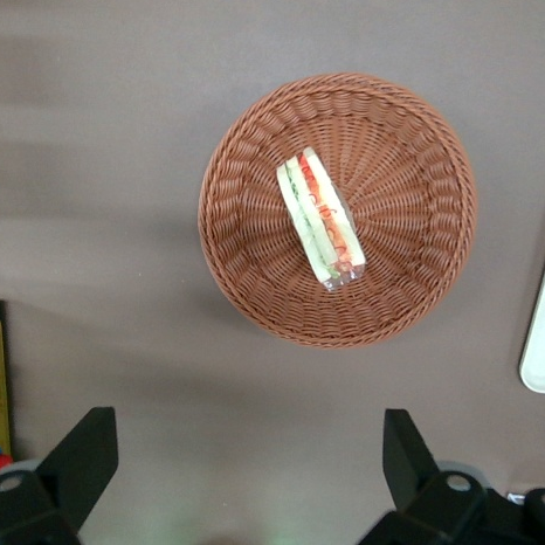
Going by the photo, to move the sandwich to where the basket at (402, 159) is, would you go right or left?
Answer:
right
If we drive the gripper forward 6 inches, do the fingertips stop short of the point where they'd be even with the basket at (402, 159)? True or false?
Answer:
true
